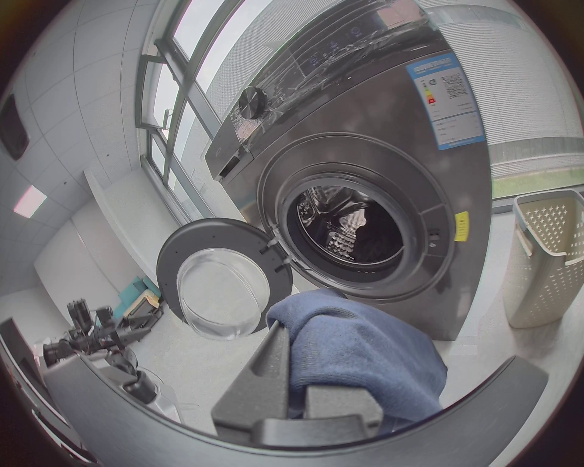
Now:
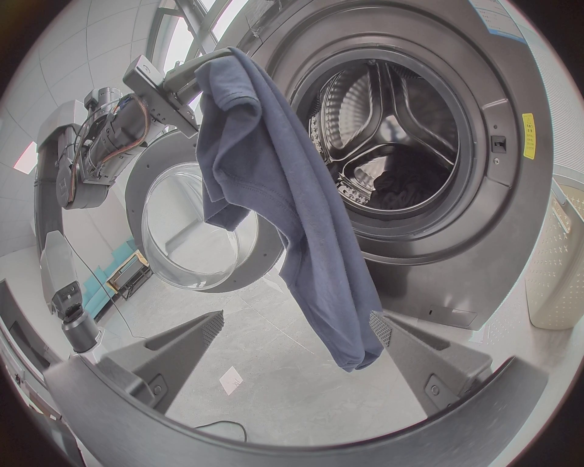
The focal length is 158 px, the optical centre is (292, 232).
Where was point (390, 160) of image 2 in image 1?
[367, 212]
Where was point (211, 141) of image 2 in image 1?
moved
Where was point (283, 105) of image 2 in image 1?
moved
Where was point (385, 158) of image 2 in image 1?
[363, 210]
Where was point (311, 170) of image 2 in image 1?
moved
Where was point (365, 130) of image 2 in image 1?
[344, 189]
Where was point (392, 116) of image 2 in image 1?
hidden
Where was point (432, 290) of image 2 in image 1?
[406, 317]
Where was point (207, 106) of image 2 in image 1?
moved
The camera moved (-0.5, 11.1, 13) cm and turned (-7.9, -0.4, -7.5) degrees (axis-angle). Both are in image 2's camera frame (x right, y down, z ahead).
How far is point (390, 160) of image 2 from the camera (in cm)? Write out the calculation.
In image 1: (367, 212)
Lens distortion: too large to triangulate
Estimated depth ≈ 42.4 cm
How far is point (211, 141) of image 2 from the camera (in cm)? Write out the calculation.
In image 1: it moved, so can't triangulate
Estimated depth ≈ 12.2 cm
